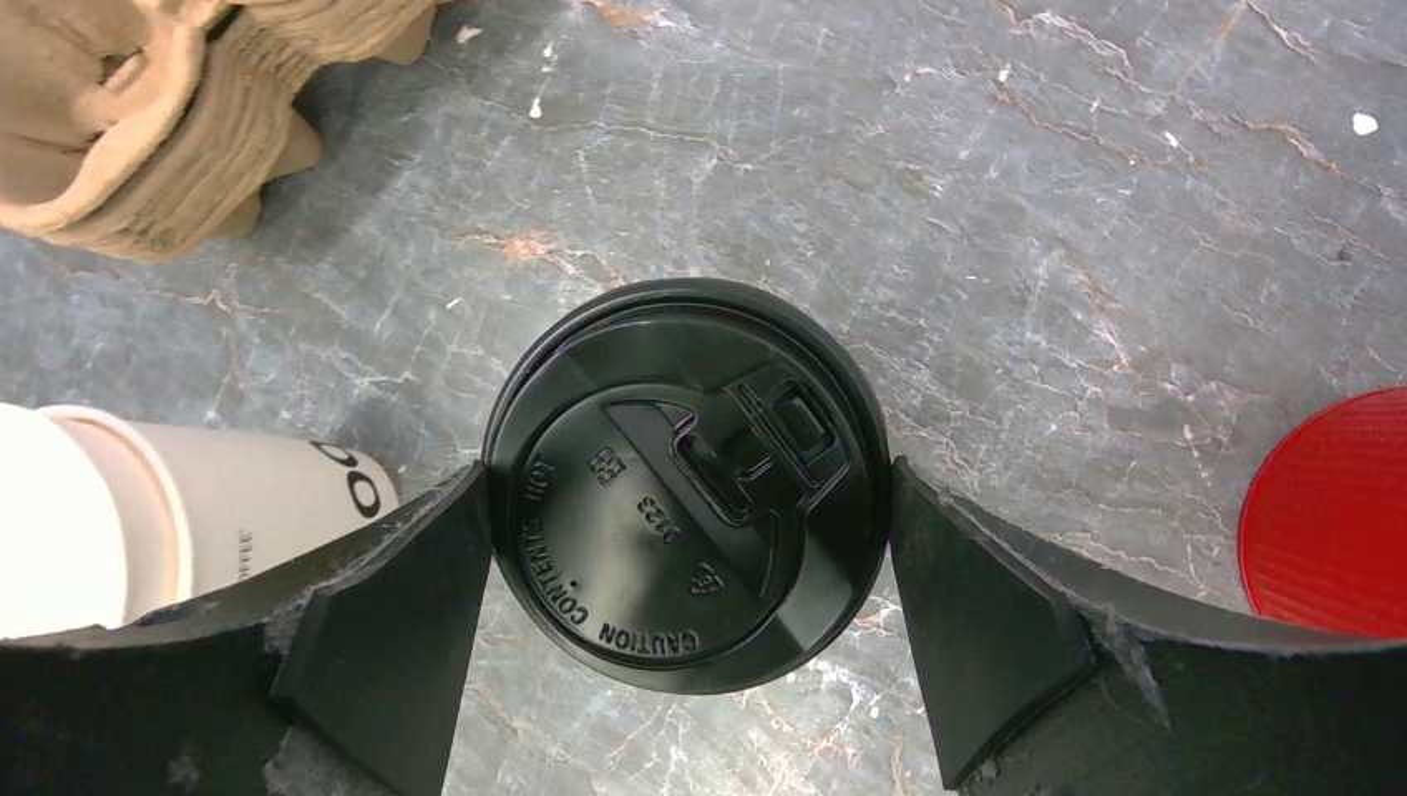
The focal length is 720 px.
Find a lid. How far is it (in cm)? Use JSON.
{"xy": [686, 451], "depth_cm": 14.0}
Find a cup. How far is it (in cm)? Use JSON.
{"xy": [231, 498], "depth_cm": 20.7}
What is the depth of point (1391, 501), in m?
0.175
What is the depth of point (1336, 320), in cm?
22.8
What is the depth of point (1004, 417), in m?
0.248
